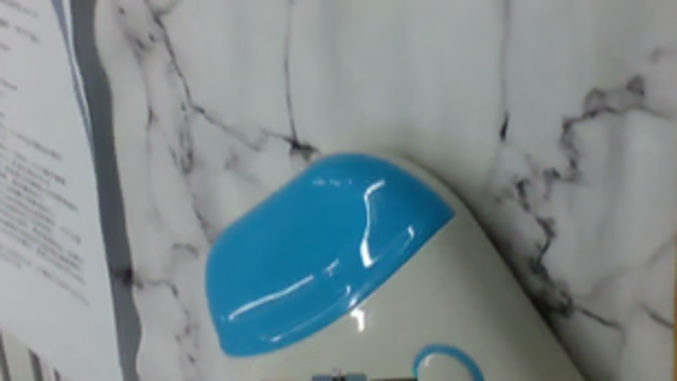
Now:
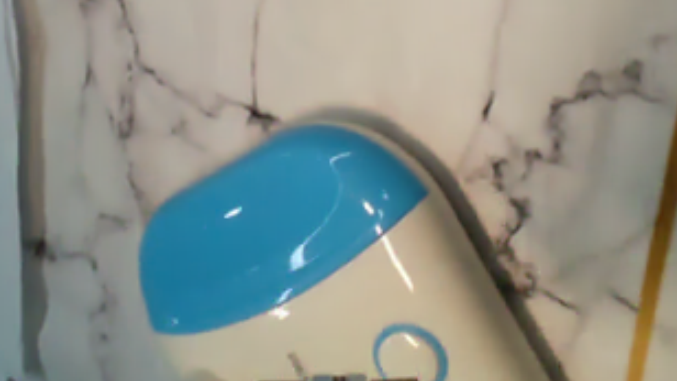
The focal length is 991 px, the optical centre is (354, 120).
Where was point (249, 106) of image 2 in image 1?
[290, 139]
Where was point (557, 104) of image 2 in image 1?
[568, 123]
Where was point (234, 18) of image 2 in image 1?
[267, 57]
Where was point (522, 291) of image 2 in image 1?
[560, 310]
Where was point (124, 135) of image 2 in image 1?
[186, 170]
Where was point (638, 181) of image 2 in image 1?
[656, 197]
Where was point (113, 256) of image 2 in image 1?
[190, 282]
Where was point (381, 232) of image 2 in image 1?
[411, 253]
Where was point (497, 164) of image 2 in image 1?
[520, 184]
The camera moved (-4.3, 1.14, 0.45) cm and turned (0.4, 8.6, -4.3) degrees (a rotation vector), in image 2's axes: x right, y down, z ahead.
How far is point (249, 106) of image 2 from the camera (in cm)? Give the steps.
Match in image 1: (290, 139)
Lens distortion: small
Corrected for the turn = (290, 139) rotated by (-0.4, -8.6, 4.3) degrees = (137, 136)
Disparity in x = 137 - 249 = -112 px
Pixels from centre = 137 - 354 = -217 px
Depth = (focal length * move right - pixels from centre * move ahead) / disparity = (991 * (-4.3) - (-217) * 0.45) / (-112) = (-4261.3 - (-97.65)) / (-112) = -4163.65 / (-112) = 37.2 cm
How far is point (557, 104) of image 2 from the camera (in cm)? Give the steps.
Match in image 1: (568, 123)
Lens distortion: small
Corrected for the turn = (568, 123) rotated by (-0.4, -8.6, 4.3) degrees = (415, 140)
Disparity in x = 415 - 557 = -142 px
Pixels from centre = 415 - 354 = 61 px
Depth = (focal length * move right - pixels from centre * move ahead) / disparity = (991 * (-4.3) - 61 * 0.45) / (-142) = (-4261.3 - 27.45) / (-142) = -4288.75 / (-142) = 30.2 cm
